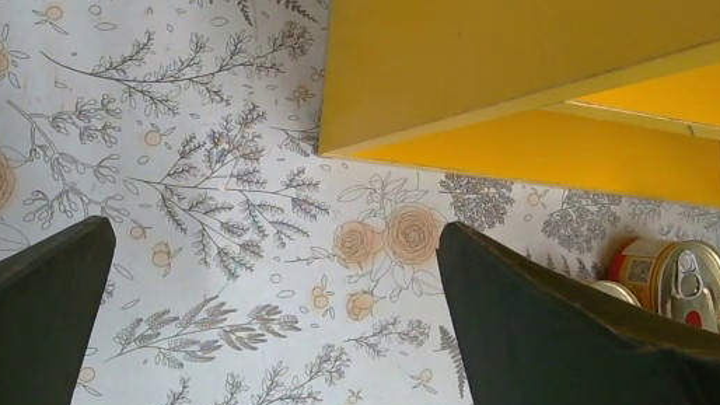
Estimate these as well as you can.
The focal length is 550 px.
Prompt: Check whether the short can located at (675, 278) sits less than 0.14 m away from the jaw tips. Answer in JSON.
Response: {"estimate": false}

